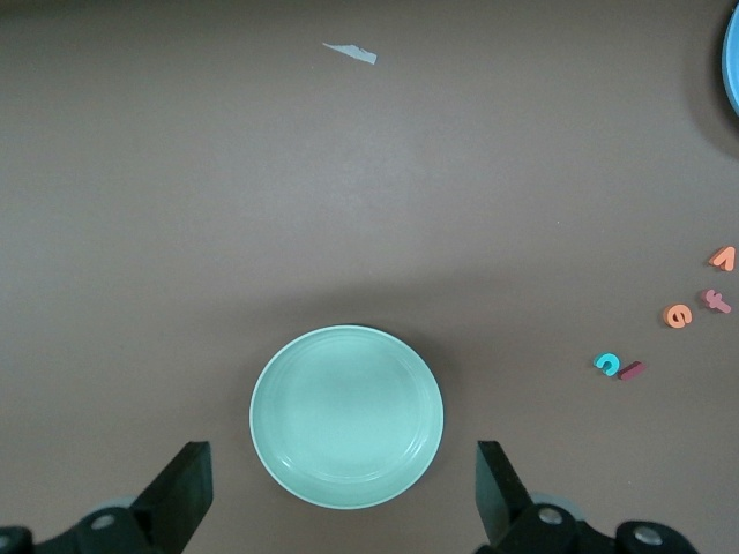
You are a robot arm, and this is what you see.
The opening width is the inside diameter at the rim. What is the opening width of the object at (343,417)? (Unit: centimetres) 18.6 cm
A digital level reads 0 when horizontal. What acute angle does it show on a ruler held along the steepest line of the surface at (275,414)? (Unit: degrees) 27°
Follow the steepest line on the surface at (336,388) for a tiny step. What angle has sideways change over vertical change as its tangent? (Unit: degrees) 89°
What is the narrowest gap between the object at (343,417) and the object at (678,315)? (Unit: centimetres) 25.2 cm
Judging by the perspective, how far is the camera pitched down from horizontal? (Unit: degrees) 84°
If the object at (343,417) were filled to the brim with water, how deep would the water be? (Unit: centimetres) 2.1 cm
